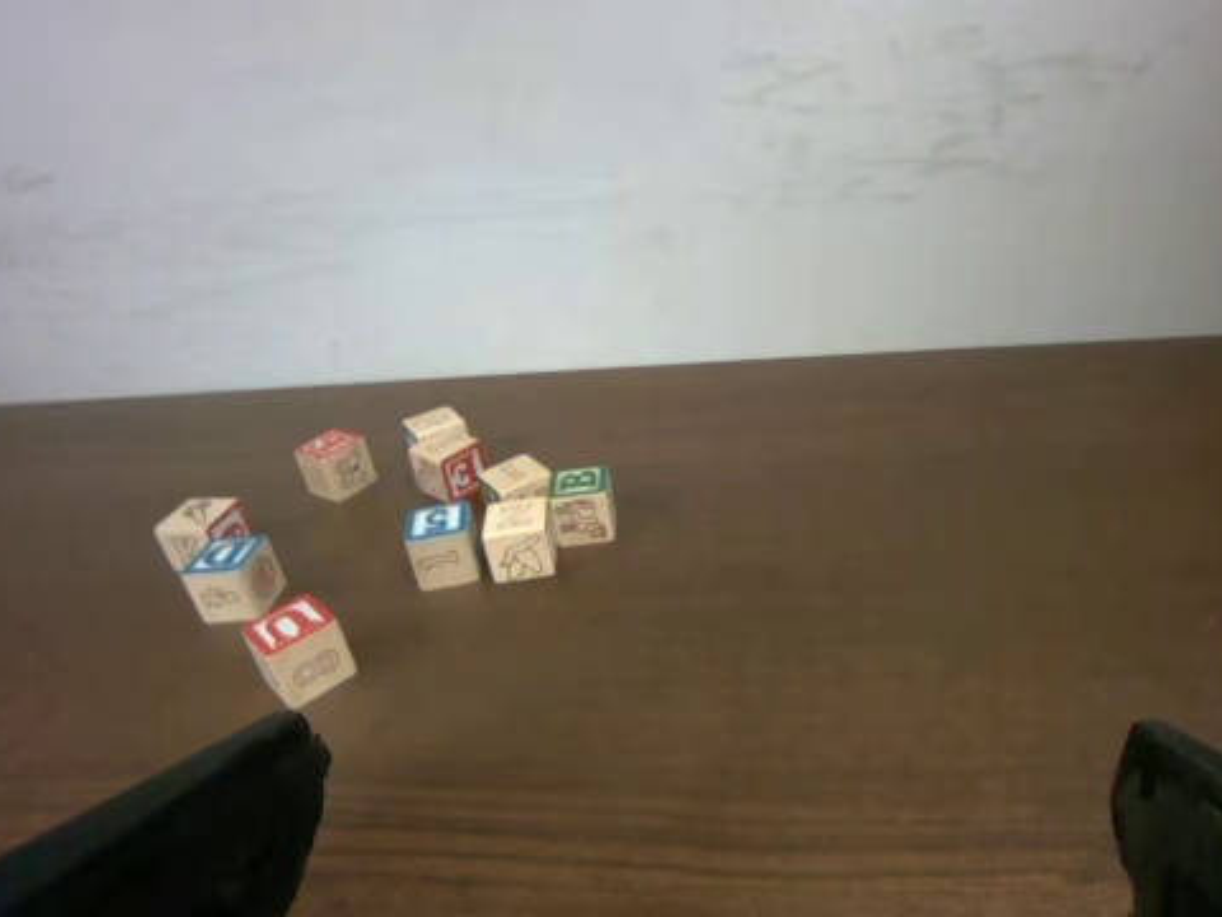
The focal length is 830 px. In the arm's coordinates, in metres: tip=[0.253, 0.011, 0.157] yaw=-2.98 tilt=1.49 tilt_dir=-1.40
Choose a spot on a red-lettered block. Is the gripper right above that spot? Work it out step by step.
Red-lettered block: pixel (299, 645)
Spot straight below the gripper: below the picture
Gap right in the picture ~ -0.187 m
Gap up in the picture ~ 0.191 m
Picture right, in the arm's axes = (cos(yaw), sin(yaw)) = (cos(-2.98), sin(-2.98)) = (-0.987, -0.161)
Picture up, in the arm's axes = (-sin(yaw), cos(yaw)) = (0.161, -0.987)
Move = gap right * picture right + gap up * picture up = -0.187 * (-0.987, -0.161) + 0.191 * (0.161, -0.987) = (0.215, -0.158) m
Target = tip + move = (0.253, 0.011) + (0.215, -0.158) = (0.468, -0.147) m
Length of the move = sqrt(0.215**2 + (-0.158)**2) = 0.267 m
Lined up (within 0.02 m)? 0.267 >= 0.02, so no
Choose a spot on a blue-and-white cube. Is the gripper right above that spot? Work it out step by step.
Blue-and-white cube: pixel (230, 574)
Spot straight below the gripper: below the picture
Gap right in the picture ~ -0.243 m
Gap up in the picture ~ 0.242 m
Picture right, in the arm's axes = (cos(yaw), sin(yaw)) = (cos(-2.98), sin(-2.98)) = (-0.987, -0.161)
Picture up, in the arm's axes = (-sin(yaw), cos(yaw)) = (0.161, -0.987)
Move = gap right * picture right + gap up * picture up = -0.243 * (-0.987, -0.161) + 0.242 * (0.161, -0.987) = (0.279, -0.200) m
Target = tip + move = (0.253, 0.011) + (0.279, -0.200) = (0.532, -0.189) m
Length of the move = sqrt(0.279**2 + (-0.200)**2) = 0.343 m
Lined up (within 0.02 m)? 0.343 >= 0.02, so no
